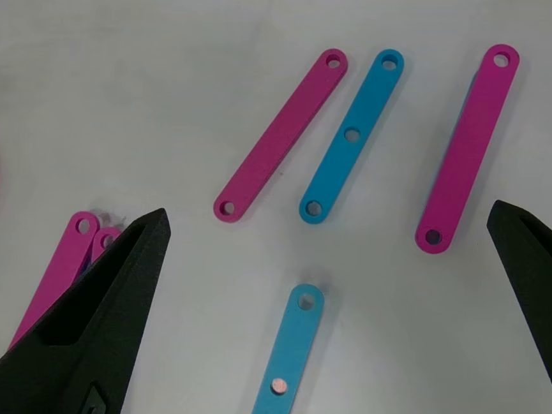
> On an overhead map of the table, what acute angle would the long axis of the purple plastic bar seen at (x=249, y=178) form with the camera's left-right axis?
54°
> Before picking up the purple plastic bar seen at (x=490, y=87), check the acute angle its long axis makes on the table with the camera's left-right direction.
67°
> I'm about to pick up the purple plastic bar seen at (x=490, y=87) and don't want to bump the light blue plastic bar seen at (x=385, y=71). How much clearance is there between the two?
0.041 m
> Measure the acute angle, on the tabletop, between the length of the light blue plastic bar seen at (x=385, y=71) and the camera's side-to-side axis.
62°
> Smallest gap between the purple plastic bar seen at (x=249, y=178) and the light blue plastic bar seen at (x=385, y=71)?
0.013 m
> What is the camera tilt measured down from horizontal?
76°
